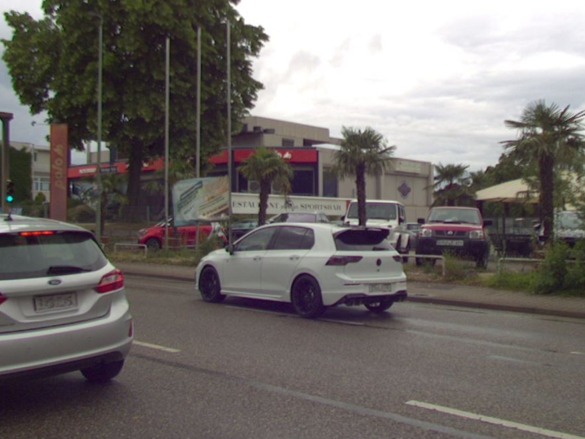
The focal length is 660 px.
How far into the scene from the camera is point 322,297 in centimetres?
977

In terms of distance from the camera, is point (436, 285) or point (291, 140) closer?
point (436, 285)

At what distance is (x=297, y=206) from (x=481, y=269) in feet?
71.9

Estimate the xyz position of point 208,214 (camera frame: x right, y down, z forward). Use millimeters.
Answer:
(-2679, -165, 21290)

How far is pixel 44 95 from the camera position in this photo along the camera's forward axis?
30608 millimetres

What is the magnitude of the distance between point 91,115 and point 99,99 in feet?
16.5

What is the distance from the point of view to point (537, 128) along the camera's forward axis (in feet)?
48.0

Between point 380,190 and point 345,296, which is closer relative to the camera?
point 345,296

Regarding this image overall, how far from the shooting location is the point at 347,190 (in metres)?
47.2

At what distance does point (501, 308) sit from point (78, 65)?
76.8 ft

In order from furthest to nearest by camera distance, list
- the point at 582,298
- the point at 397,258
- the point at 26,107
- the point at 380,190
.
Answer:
the point at 380,190
the point at 26,107
the point at 582,298
the point at 397,258

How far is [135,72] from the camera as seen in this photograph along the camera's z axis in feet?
99.2

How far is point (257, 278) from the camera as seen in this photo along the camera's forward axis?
1089cm

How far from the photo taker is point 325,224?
1008 centimetres

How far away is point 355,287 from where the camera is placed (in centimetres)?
923

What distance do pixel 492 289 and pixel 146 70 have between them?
2034 cm

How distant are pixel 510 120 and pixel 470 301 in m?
4.83

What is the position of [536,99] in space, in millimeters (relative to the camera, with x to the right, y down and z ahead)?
(5181, -2464, 13797)

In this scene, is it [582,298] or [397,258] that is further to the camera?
[582,298]

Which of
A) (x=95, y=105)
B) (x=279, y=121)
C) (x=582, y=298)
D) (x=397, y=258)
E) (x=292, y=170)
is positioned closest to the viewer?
(x=397, y=258)

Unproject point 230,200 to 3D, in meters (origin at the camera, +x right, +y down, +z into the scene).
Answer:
(-1.91, -0.59, 20.60)

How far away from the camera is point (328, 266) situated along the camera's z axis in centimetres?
961

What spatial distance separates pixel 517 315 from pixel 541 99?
5258 mm
